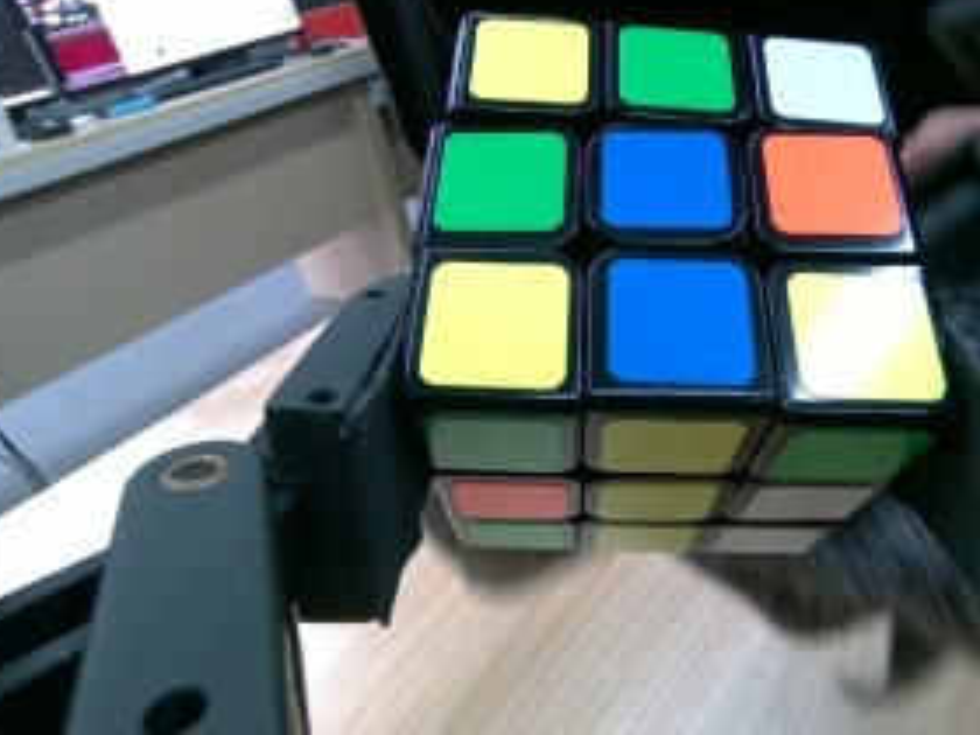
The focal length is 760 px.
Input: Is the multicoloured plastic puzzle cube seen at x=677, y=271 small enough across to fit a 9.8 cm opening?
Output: Yes.
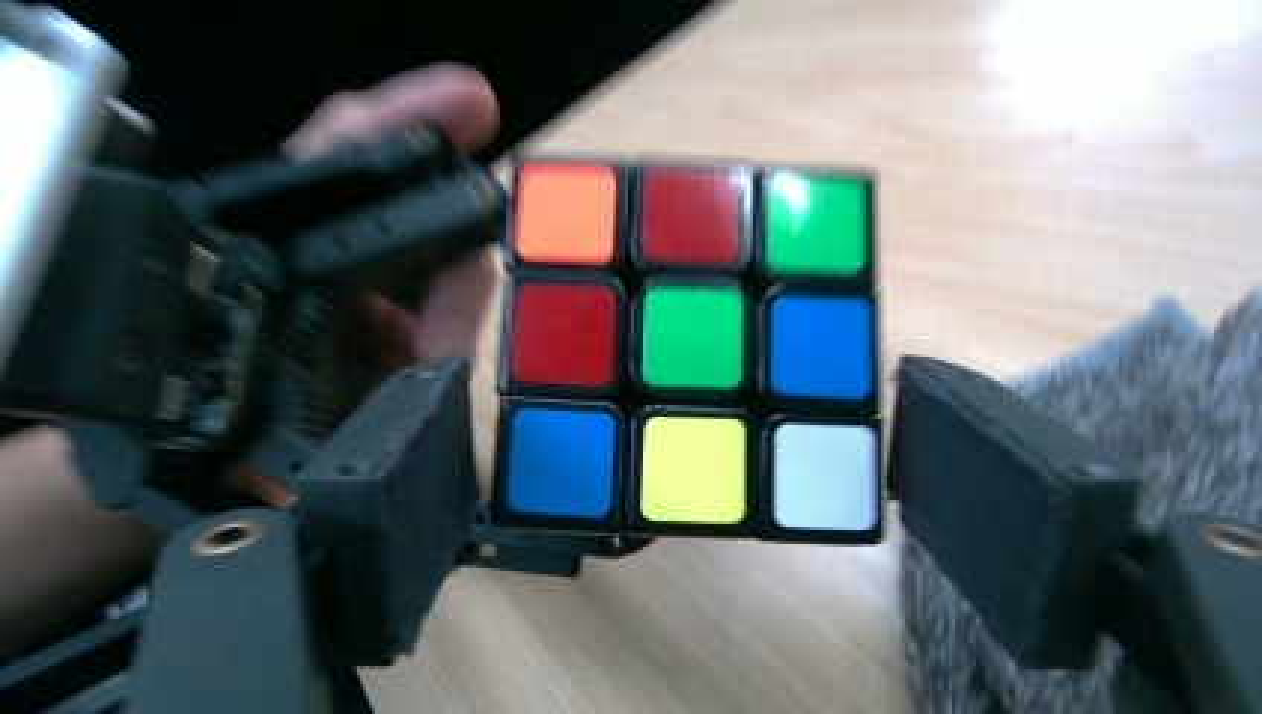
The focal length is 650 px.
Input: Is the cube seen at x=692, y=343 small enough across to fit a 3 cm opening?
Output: No.
